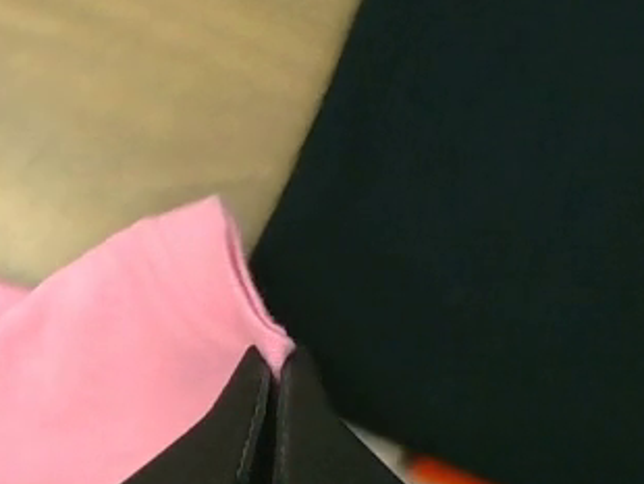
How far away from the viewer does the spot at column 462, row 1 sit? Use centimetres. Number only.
23.3
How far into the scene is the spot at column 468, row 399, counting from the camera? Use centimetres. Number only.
20.6
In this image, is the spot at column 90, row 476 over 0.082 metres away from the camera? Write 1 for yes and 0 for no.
1
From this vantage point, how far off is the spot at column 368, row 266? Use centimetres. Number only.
21.0
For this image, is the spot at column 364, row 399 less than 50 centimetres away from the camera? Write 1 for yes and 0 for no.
1
